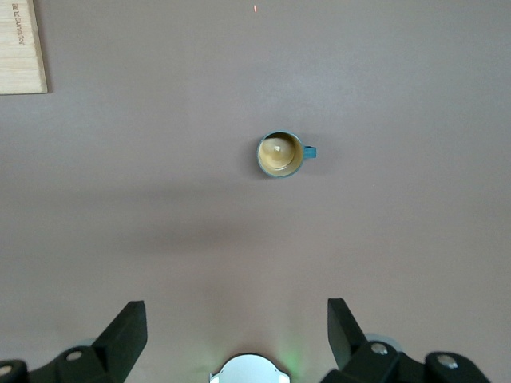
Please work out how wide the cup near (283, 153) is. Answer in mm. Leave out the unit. 92
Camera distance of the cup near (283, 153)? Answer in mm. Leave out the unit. 626
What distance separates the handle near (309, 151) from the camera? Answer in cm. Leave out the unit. 60.7
